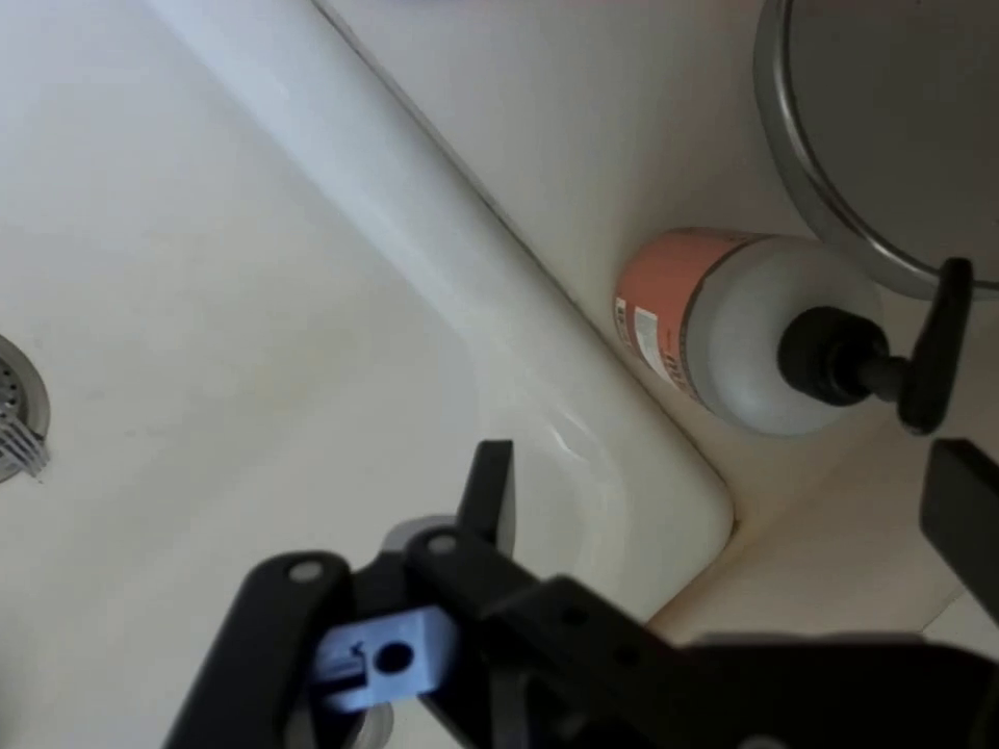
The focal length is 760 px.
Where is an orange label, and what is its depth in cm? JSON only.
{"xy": [677, 258], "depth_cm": 28.9}
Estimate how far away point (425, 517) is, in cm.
52.6
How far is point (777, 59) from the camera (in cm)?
29.8
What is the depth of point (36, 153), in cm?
44.6
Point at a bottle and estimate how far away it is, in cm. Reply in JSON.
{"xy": [746, 308], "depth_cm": 23.9}
